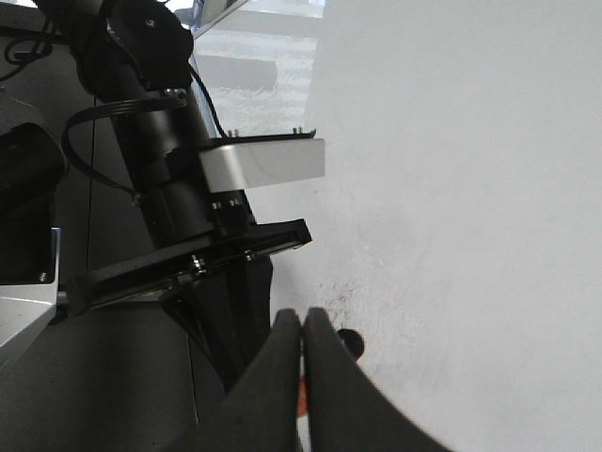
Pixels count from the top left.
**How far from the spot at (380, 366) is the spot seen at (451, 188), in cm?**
16 centimeters.

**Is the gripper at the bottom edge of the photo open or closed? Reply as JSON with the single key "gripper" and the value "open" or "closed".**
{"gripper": "closed"}

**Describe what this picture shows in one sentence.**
A black robot arm with cables stands on the left beside a plain white surface, while dark gripper fingers reach in from the bottom near a small red and black item.

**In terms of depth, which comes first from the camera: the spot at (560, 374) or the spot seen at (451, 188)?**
The spot at (560, 374).

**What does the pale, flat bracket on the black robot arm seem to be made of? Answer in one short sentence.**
It seems to be made of metal.

